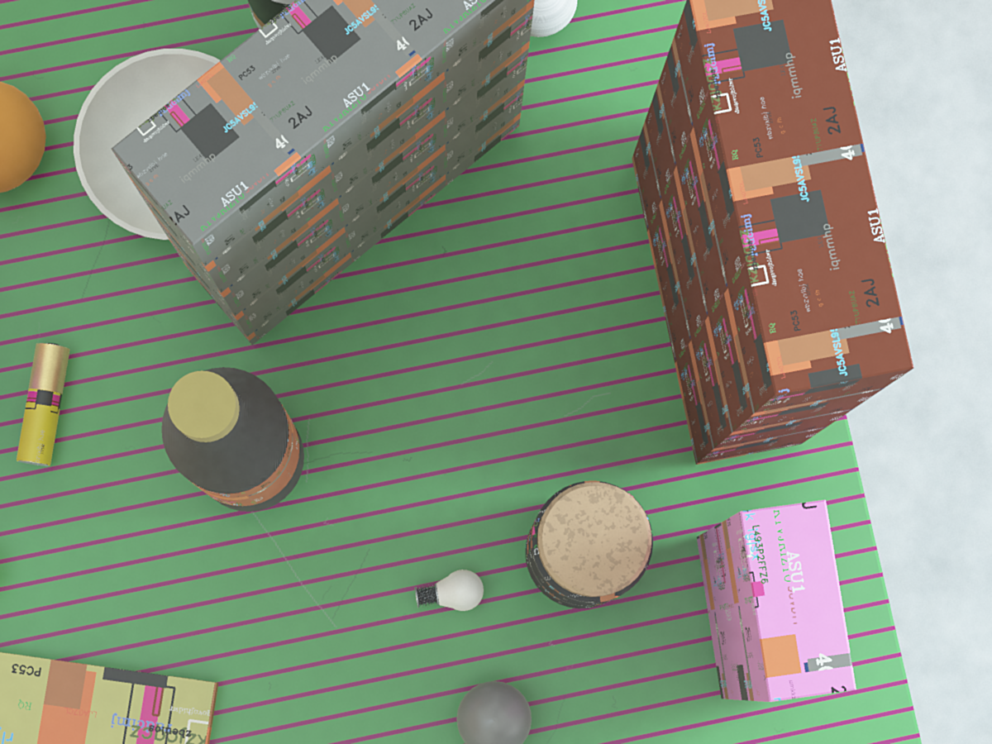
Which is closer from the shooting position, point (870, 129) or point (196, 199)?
point (196, 199)

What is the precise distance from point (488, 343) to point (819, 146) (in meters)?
0.329

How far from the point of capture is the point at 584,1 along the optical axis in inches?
48.71

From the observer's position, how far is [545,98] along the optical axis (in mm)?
1229

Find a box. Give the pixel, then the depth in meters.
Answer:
(765, 228), 0.916 meters

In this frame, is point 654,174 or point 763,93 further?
point 654,174

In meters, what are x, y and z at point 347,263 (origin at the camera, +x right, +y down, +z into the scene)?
(-0.082, -0.060, 1.203)

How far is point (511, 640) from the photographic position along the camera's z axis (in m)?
1.186

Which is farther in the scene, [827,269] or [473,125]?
[473,125]

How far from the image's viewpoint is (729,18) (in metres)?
0.929

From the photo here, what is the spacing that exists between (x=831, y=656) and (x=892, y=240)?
1.046 m

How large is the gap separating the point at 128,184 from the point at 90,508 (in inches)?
7.10

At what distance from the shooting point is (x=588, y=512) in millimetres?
1072

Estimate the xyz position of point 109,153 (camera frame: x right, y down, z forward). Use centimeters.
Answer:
(-21.4, -12.1, 121.1)

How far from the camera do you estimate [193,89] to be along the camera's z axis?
93.7cm

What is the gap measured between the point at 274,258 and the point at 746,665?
0.304 meters

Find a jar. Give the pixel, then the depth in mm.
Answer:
(589, 545), 1070 mm

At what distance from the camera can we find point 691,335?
112.1 centimetres

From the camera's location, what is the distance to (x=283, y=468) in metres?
1.102
